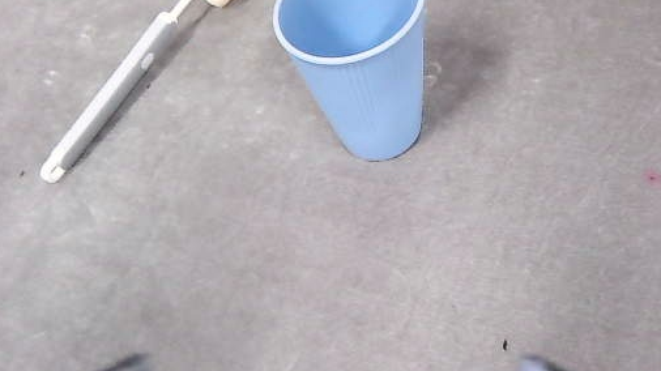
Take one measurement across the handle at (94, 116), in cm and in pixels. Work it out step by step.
Physical size ≈ 16.6 cm
Endpoints: (45, 179), (173, 17)
Size in pixels = √((173 − 45)² + (179 − 17)²) = 206 px
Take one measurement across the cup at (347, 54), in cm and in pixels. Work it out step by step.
Physical size ≈ 7.3 cm
Endpoints: (289, 54), (422, 54)
Size in pixels = 422 − 289 = 133 px
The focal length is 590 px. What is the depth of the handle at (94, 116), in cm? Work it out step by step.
Depth = focal length × physical size / size in pixels = 590 × 16.6 / 206 = 47.5 cm
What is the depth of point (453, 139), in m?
0.390
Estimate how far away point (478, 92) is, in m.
0.401
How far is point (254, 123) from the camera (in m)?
0.436
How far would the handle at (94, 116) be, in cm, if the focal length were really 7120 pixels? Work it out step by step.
Depth = focal length × physical size / size in pixels = 7120 × 16.6 / 206 = 573.7 cm
